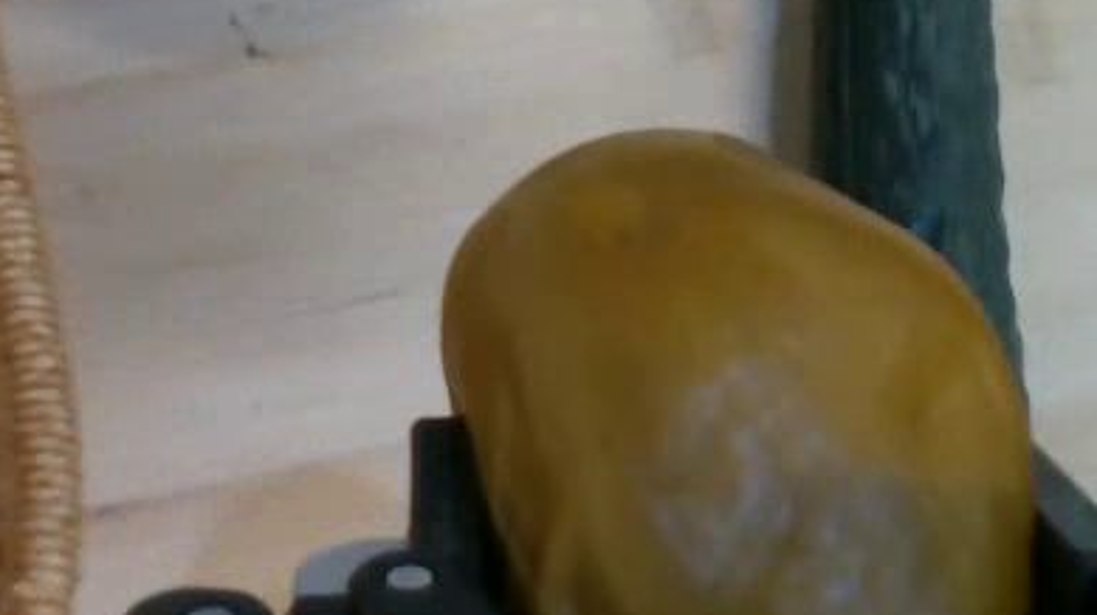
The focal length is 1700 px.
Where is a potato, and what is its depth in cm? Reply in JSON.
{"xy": [740, 449], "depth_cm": 14.5}
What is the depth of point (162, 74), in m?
0.391
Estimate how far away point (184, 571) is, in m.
0.356
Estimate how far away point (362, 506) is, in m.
0.361
